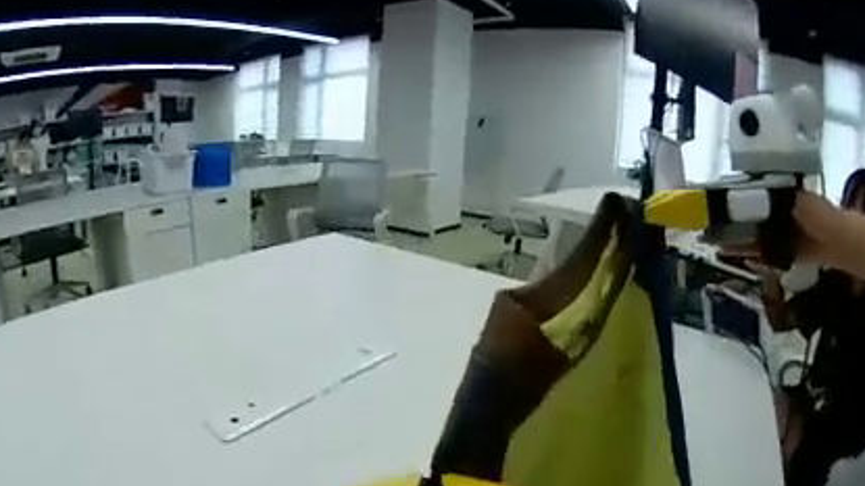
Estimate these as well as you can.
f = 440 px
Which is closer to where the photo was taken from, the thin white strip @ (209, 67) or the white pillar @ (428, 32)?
the white pillar
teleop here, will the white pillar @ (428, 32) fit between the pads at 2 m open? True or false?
true
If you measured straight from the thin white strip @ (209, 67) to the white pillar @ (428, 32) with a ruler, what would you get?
around 4.00 m
